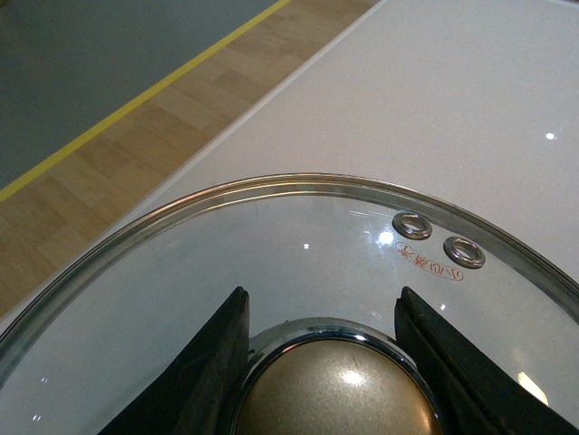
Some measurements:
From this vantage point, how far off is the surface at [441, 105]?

33.9 centimeters from the camera.

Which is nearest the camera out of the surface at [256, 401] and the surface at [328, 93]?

It's the surface at [256, 401].

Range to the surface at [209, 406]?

The depth is 6.5 centimeters.

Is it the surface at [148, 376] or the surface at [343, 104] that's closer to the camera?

The surface at [148, 376], by the look of it.

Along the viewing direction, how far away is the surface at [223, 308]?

8.7 centimeters or so.

